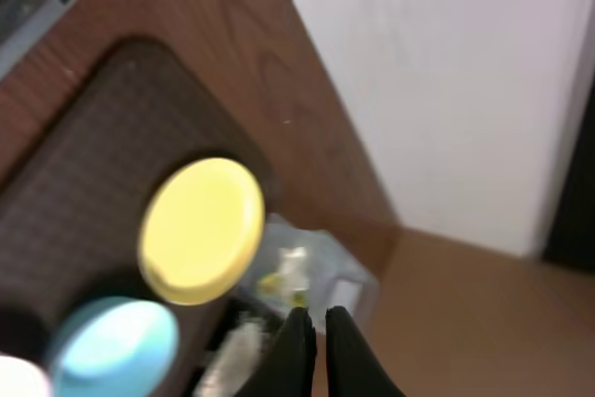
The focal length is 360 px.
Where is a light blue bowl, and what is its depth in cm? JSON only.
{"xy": [115, 345], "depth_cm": 38.5}
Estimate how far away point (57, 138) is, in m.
0.304
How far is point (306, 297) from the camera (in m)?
0.709
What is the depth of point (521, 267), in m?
0.956
